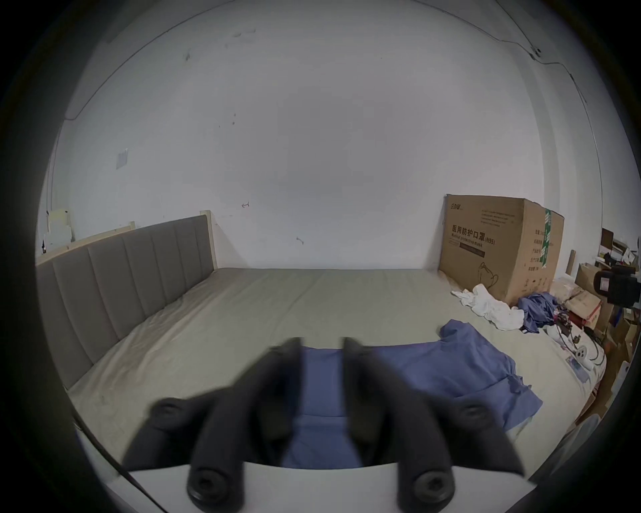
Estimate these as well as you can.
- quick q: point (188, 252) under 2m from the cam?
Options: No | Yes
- Yes
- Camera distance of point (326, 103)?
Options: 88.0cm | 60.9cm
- 88.0cm
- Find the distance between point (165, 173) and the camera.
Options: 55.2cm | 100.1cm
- 100.1cm
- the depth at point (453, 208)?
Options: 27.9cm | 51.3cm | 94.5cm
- 94.5cm
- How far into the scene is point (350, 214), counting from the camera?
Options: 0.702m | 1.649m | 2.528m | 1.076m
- 1.076m
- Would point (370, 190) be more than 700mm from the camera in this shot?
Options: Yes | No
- Yes
